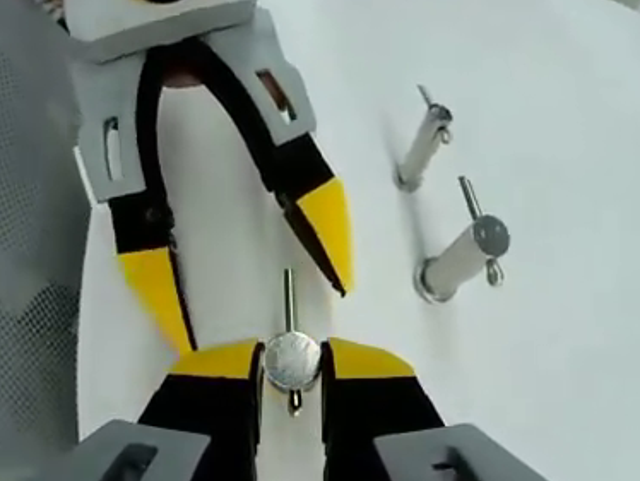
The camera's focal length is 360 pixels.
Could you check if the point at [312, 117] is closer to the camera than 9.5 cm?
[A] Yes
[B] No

B

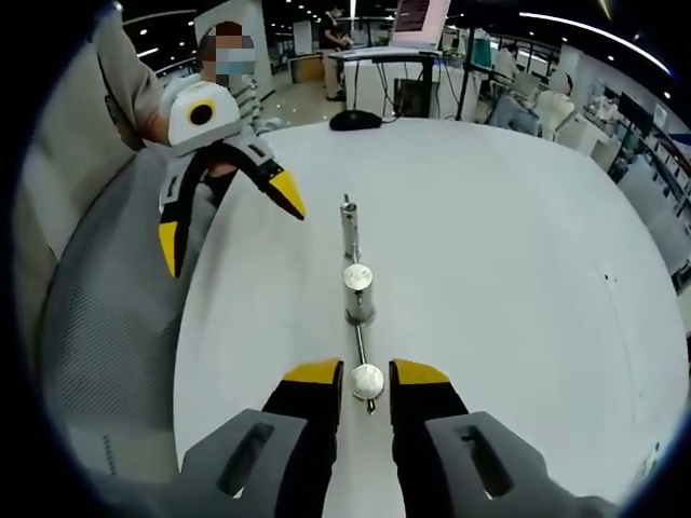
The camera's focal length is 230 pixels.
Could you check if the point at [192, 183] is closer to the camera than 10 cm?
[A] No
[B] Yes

A

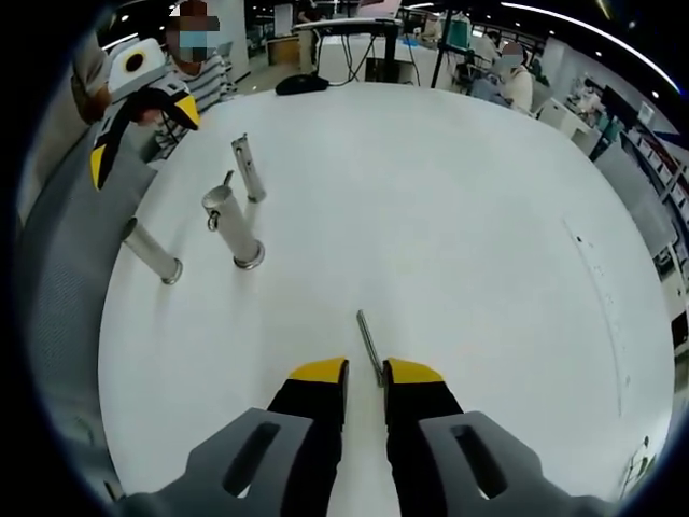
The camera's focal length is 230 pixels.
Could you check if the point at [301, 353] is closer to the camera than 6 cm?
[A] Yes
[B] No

B

